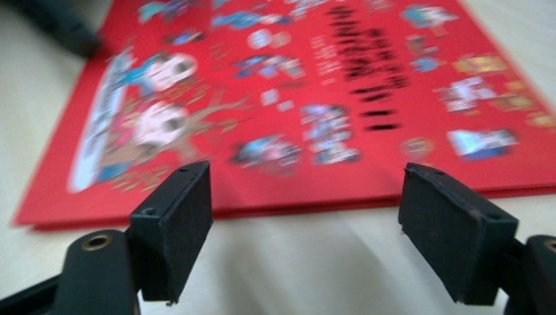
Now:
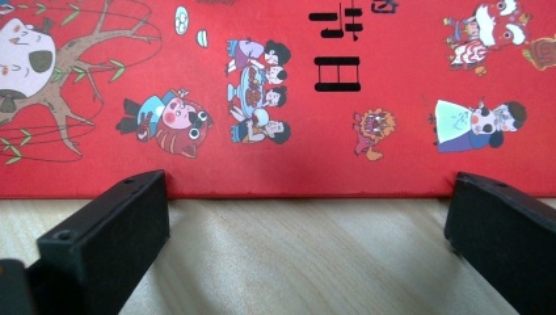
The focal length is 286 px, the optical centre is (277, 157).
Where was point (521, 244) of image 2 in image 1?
on the gripper
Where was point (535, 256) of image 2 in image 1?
on the gripper
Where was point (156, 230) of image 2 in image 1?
on the gripper
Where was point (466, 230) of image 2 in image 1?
on the gripper
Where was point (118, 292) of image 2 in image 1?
on the gripper
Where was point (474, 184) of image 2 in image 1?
on the gripper
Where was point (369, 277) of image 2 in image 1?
out of view
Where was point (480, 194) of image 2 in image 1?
on the gripper
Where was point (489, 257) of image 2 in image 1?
on the gripper
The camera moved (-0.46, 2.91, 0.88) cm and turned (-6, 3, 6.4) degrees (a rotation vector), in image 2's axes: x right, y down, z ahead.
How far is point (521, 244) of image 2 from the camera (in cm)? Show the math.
Same point in image 1: it moves with the camera, so can't triangulate
Depth ≈ 6.0 cm
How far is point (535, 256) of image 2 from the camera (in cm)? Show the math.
Same point in image 1: it moves with the camera, so can't triangulate
Depth ≈ 5.7 cm
